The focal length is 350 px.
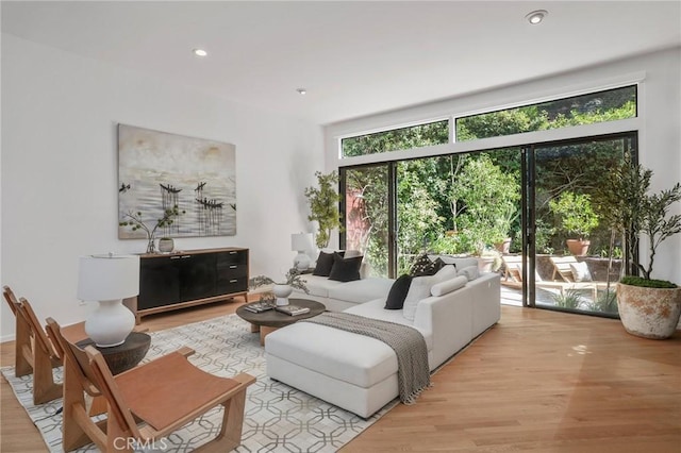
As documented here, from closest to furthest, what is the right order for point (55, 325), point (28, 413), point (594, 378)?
point (55, 325) < point (28, 413) < point (594, 378)

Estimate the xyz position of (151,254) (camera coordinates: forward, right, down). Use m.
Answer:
(4.54, -2.42, 0.36)

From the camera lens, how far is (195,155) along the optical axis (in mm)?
5359

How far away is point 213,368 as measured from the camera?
3.14 metres

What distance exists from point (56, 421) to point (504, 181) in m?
5.70

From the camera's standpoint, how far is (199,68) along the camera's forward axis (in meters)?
4.56

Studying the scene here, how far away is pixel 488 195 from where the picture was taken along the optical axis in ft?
18.5

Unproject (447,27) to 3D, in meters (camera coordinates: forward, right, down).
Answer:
(3.57, 1.08, -2.01)

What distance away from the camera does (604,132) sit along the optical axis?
4.50 metres

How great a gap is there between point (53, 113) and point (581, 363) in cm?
607

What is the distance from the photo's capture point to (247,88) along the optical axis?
528 centimetres

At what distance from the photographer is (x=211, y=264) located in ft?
16.9

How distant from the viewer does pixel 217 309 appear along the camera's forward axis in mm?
5172

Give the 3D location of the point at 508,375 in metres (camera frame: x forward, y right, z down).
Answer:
(2.96, 1.40, 1.25)

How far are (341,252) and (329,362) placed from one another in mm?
3182

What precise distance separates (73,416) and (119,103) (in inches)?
157

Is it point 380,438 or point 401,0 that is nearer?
point 380,438

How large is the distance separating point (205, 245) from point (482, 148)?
452 cm

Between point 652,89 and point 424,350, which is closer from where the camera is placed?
point 424,350

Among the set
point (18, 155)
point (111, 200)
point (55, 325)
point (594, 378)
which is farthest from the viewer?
point (111, 200)

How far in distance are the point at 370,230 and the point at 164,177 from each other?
370cm

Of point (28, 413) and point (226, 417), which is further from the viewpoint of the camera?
point (28, 413)

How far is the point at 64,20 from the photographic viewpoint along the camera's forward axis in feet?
11.4
